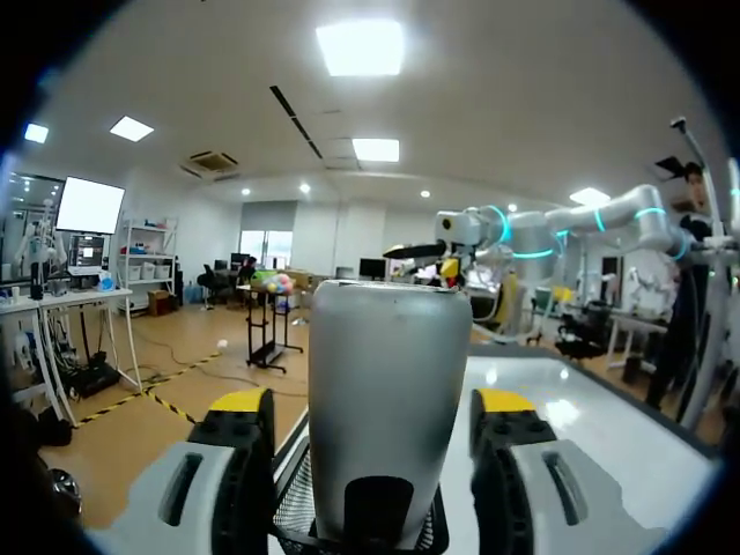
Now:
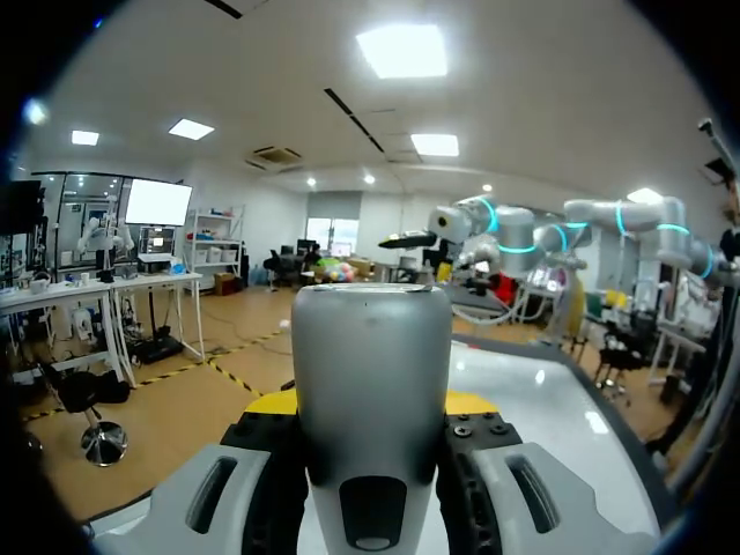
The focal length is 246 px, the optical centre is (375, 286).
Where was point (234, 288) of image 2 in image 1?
[168, 307]
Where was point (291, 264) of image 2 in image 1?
[226, 279]
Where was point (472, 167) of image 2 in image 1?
[411, 172]
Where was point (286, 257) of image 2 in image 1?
[220, 272]
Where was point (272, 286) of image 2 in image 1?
[207, 304]
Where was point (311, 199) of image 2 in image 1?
[245, 210]
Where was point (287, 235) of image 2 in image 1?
[220, 249]
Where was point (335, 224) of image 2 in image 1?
[269, 237]
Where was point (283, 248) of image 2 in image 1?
[217, 262]
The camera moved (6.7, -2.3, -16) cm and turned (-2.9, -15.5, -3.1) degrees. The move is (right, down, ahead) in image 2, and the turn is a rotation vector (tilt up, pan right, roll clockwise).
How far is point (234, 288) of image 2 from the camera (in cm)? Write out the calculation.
In image 1: (168, 307)
Lens distortion: too large to triangulate
Depth by eye ≈ 405.5 cm
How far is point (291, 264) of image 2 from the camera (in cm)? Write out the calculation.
In image 1: (226, 279)
Lens distortion: too large to triangulate
Depth by eye ≈ 488.1 cm
